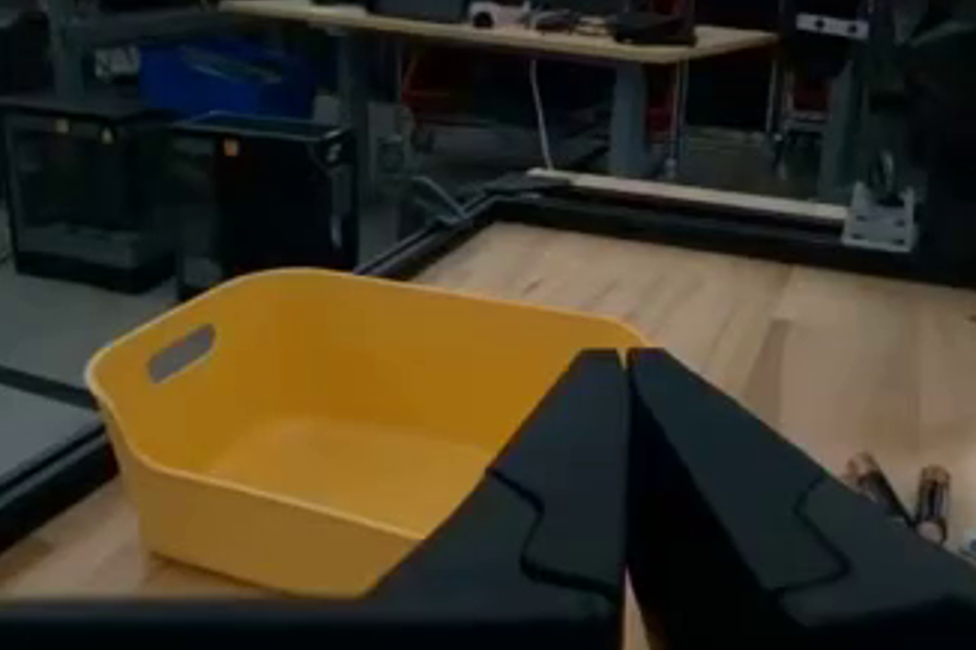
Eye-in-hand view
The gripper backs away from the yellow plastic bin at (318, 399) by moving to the right.
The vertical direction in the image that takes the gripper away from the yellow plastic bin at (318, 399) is up.
